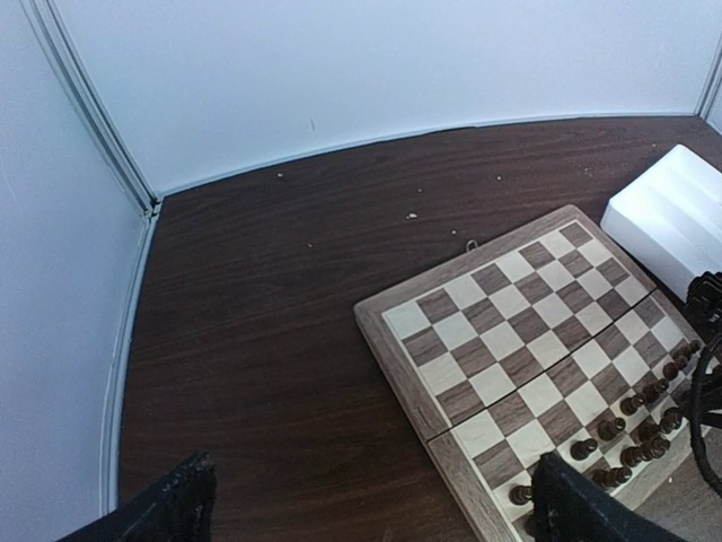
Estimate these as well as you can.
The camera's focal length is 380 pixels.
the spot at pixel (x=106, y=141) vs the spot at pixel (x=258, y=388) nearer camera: The spot at pixel (x=258, y=388).
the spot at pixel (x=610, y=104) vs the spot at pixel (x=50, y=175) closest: The spot at pixel (x=50, y=175).
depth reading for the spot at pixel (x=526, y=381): 29 cm.
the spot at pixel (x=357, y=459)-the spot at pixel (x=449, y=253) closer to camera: The spot at pixel (x=357, y=459).
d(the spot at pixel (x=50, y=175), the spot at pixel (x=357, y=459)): 47 cm.
